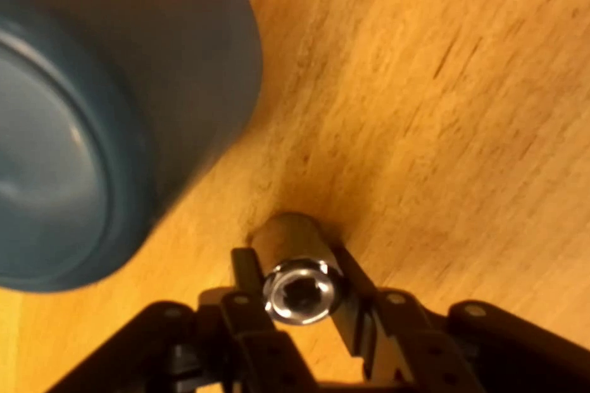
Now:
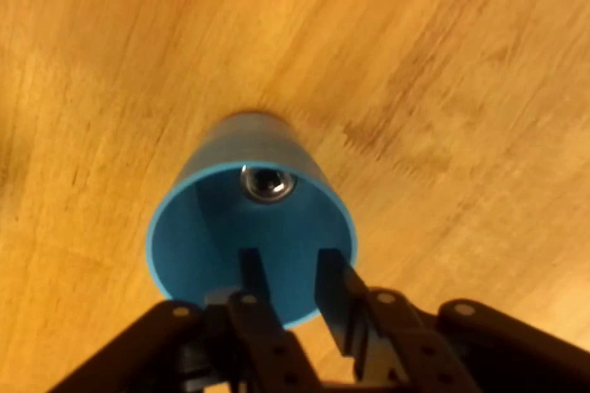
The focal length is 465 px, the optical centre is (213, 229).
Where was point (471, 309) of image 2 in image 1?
on the gripper
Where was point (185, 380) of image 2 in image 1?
on the gripper
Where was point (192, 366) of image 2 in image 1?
on the gripper
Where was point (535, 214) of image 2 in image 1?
out of view
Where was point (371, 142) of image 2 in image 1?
out of view
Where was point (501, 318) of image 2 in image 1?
on the gripper
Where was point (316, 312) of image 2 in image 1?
moved
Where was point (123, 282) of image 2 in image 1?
[477, 270]
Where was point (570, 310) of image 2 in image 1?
out of view
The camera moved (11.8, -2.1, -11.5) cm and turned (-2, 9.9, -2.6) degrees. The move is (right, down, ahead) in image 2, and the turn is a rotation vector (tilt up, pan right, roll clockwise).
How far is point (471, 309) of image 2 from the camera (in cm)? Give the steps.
Same point in image 1: it moves with the camera, so can't triangulate
Depth by eye ≈ 11.9 cm
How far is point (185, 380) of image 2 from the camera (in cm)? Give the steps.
Same point in image 1: it moves with the camera, so can't triangulate
Depth by eye ≈ 11.8 cm
